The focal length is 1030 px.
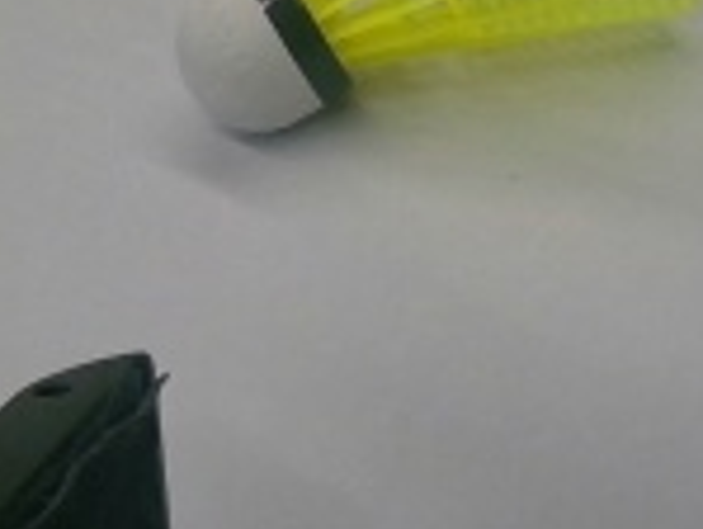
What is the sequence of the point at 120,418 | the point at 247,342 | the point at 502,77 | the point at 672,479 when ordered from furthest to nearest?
the point at 502,77 > the point at 247,342 > the point at 672,479 > the point at 120,418

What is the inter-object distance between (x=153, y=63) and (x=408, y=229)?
69 millimetres

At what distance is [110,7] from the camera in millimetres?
218

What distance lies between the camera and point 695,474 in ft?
0.403

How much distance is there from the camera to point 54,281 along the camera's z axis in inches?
6.58

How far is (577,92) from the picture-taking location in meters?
0.176

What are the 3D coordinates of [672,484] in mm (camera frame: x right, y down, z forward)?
(40, 27, 123)

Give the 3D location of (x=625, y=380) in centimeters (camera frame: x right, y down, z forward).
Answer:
(3.7, 1.6, 13.4)

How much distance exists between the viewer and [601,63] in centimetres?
18.0

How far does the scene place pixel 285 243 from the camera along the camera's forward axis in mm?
163

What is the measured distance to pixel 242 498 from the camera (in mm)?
133

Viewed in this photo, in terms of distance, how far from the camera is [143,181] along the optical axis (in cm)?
17.9

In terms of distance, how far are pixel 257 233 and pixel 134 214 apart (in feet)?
0.073

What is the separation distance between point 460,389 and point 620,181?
0.150ft

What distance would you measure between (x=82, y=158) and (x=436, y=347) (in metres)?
0.078

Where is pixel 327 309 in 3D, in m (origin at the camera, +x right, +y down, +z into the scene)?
(-0.003, 0.007, 0.153)

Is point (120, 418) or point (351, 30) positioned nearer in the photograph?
point (120, 418)

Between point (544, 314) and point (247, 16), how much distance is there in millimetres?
67

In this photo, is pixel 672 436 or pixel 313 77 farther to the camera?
pixel 313 77

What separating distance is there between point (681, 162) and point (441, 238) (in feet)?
0.133

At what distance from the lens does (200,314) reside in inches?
6.18

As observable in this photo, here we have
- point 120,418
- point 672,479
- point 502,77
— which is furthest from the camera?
point 502,77

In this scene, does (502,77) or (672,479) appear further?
(502,77)
